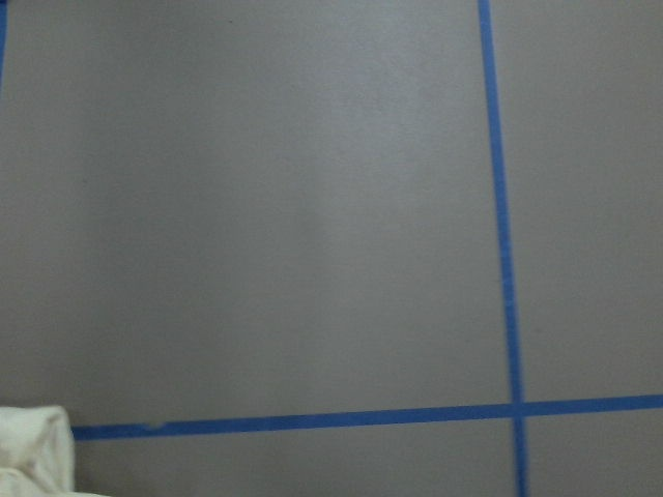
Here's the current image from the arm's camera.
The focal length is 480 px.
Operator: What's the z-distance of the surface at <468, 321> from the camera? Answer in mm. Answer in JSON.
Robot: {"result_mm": 361}
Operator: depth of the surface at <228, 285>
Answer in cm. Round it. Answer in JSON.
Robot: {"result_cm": 36}
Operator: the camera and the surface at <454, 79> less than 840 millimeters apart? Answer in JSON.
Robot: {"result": true}
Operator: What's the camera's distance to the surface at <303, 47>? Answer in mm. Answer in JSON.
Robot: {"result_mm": 393}
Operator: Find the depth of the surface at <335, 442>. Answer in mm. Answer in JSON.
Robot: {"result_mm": 341}
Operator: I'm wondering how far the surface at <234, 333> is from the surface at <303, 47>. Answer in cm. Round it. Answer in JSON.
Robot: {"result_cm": 24}
